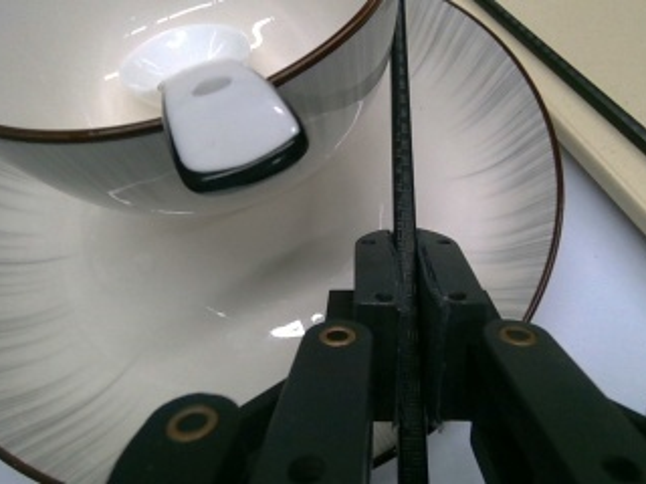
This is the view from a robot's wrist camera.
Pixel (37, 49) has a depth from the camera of 5 inches.
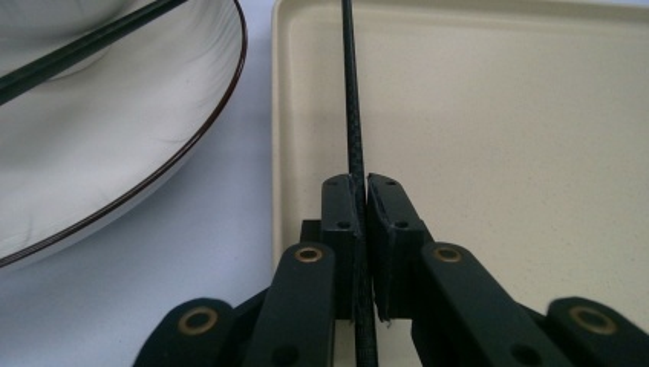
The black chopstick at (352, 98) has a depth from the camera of 5 inches.
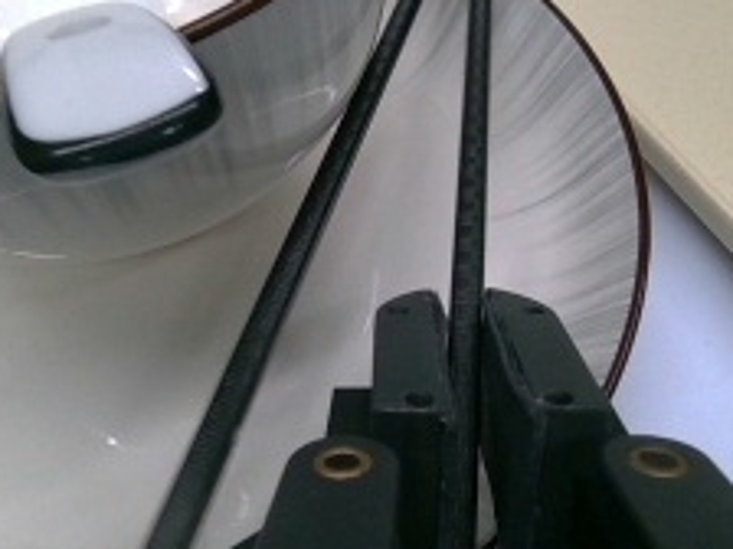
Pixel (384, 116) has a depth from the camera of 7 inches.
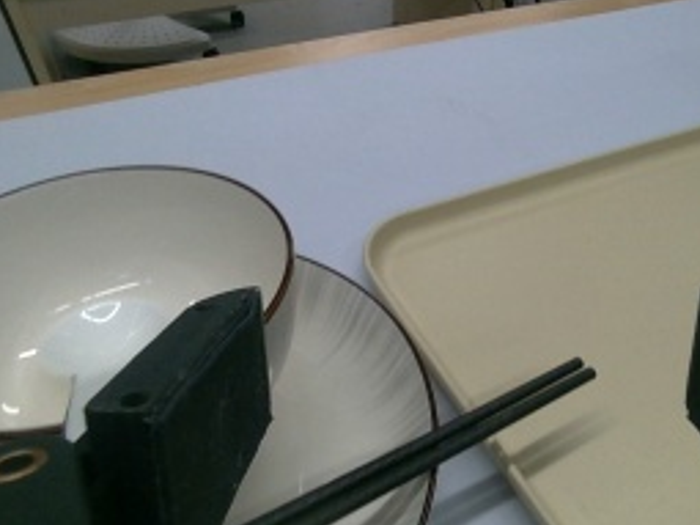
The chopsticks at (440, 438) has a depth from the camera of 7 inches.
